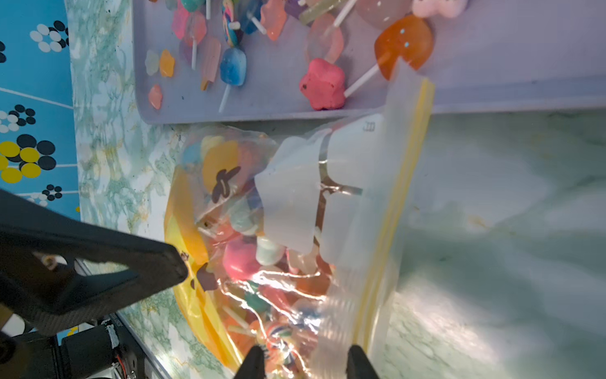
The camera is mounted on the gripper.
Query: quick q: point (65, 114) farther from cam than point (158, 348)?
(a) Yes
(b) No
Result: a
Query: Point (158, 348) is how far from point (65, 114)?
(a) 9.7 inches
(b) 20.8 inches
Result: b
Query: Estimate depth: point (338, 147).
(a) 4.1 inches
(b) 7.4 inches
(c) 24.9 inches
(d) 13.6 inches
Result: a
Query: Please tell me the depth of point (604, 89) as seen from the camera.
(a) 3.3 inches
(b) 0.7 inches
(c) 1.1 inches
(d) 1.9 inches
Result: a
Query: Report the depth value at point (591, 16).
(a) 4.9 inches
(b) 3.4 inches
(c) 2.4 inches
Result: b
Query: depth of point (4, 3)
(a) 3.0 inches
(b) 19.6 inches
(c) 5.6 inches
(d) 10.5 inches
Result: b
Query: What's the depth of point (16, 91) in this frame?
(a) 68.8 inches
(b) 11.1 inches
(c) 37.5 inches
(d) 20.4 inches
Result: d
